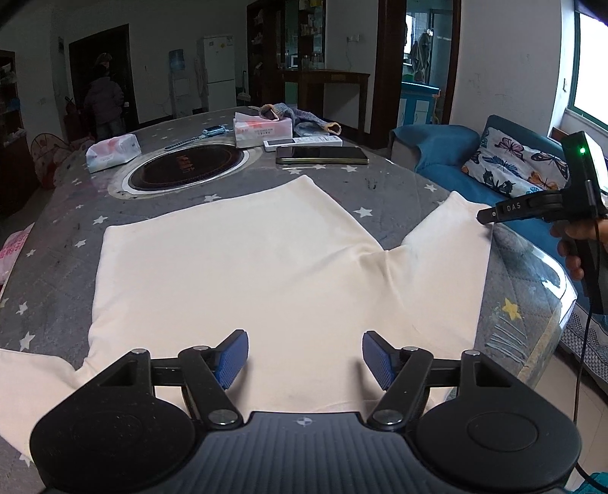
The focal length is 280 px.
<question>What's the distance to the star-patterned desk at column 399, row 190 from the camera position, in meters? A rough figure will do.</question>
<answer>0.39 m</answer>
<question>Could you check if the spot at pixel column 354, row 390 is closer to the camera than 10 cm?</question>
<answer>No</answer>
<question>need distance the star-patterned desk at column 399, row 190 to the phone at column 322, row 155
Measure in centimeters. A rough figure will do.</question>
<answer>16 cm</answer>
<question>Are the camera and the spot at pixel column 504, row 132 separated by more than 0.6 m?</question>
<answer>Yes</answer>
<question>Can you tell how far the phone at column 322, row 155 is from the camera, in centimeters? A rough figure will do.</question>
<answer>47 cm</answer>
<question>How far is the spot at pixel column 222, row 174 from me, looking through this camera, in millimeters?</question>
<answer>435 mm</answer>
